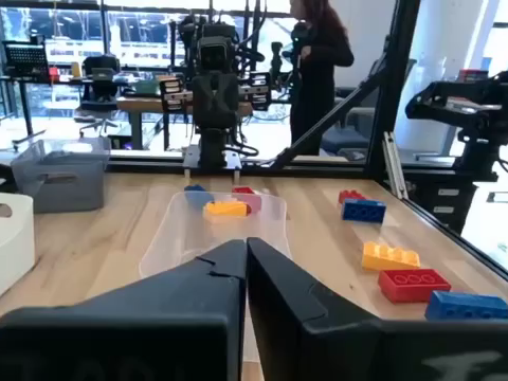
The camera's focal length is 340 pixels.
<question>In the camera image, which side of the red block at column 407, row 286, left or right, is the one farther from the gripper?
[A] left
[B] right</question>
<answer>B</answer>
<question>Seen from the wrist camera, should the robot steer its gripper left or right to retreat from the blue block at column 453, row 306?
[A] left
[B] right</question>
<answer>A</answer>
